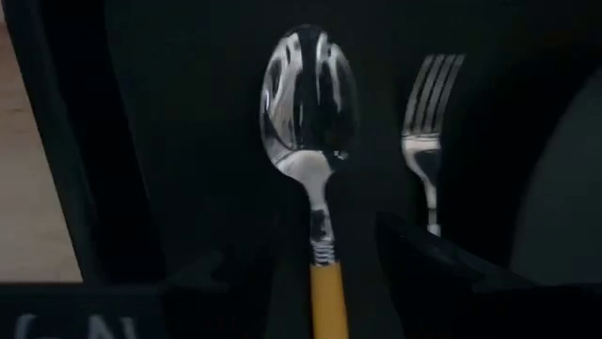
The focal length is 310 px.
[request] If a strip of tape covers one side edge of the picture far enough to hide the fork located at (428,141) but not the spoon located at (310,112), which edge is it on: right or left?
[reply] right
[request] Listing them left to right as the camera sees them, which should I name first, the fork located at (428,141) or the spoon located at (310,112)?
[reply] the spoon
